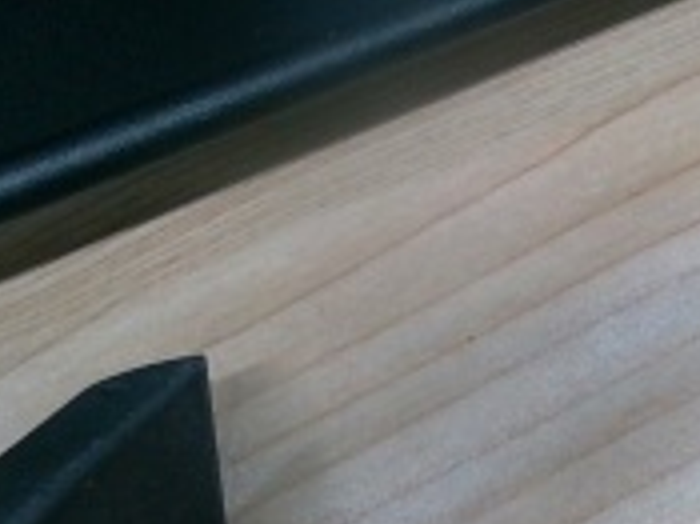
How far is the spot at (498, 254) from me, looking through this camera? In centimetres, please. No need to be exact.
12 cm
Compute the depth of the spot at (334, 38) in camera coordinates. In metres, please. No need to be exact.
0.12 m
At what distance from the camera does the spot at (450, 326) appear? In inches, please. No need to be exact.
5 in
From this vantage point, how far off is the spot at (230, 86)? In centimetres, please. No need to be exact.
12 cm
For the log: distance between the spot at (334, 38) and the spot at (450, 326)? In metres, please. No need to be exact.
0.04 m
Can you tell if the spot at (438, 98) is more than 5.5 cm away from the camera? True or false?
True
